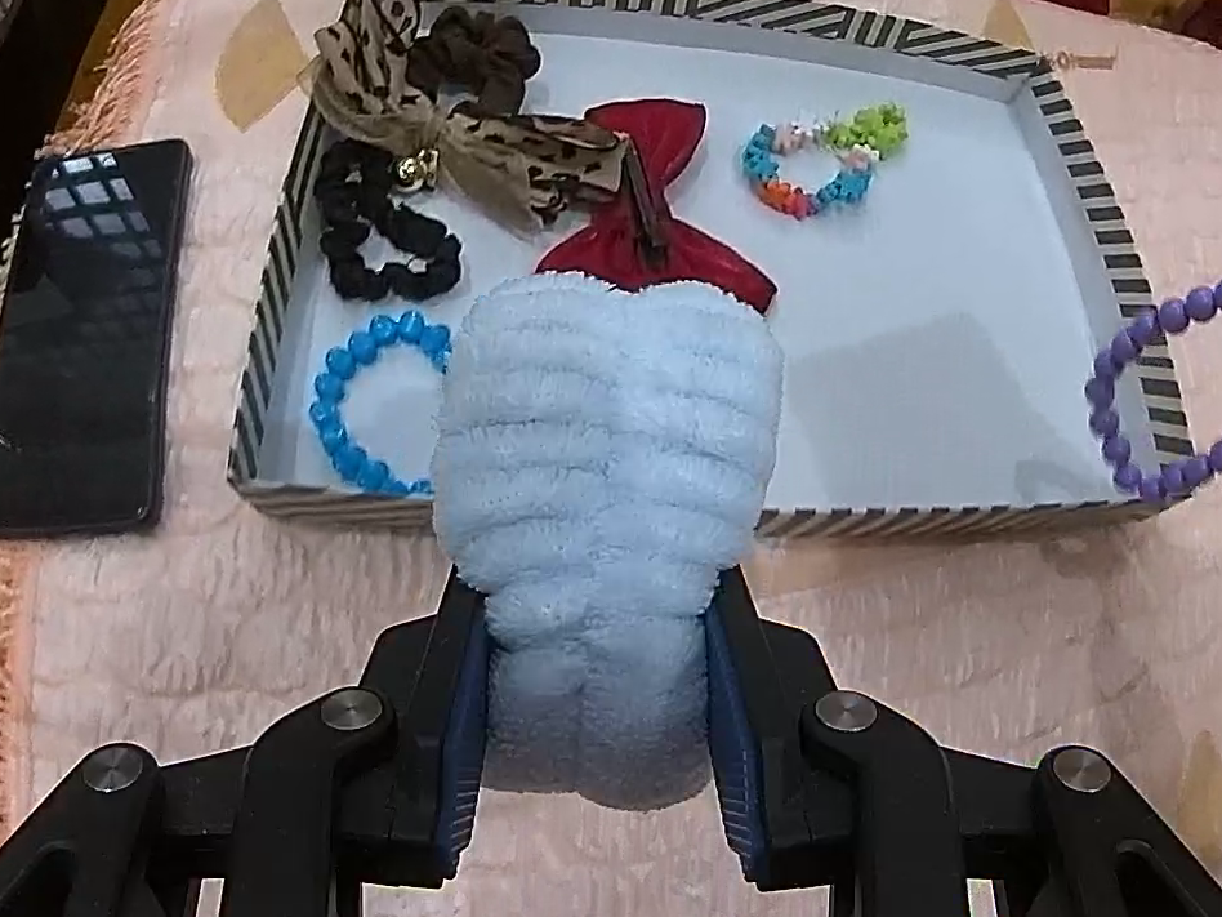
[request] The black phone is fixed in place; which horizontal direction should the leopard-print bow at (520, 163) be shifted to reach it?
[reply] left
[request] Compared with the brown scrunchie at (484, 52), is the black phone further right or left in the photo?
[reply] left
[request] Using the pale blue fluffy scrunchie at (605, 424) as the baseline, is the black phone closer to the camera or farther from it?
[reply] farther
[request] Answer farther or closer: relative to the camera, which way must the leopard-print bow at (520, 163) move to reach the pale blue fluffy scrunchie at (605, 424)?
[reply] closer
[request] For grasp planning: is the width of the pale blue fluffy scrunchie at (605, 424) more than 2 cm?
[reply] yes
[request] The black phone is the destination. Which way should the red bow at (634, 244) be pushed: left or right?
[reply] left
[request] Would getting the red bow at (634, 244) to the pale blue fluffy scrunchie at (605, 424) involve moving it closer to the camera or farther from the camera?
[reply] closer
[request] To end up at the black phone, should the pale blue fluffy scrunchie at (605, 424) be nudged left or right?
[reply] left
